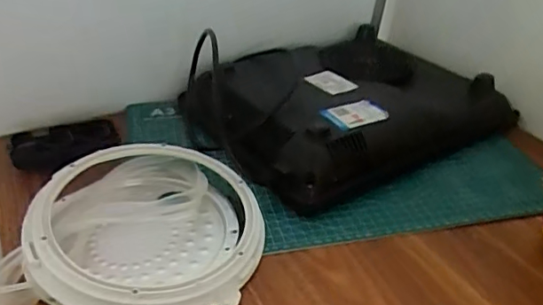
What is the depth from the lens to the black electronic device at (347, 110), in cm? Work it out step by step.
Opposite edges: (178, 101), (517, 121)
Physical size across the view ≈ 41.4 cm
Size in the image = sqrt((517 - 178)^2 + (121 - 101)^2) = 340 px
Focal length ≈ 530 px
Distance from the camera = focal length * physical size / size in the image = 530 * 41.4 / 340 = 64.5 cm
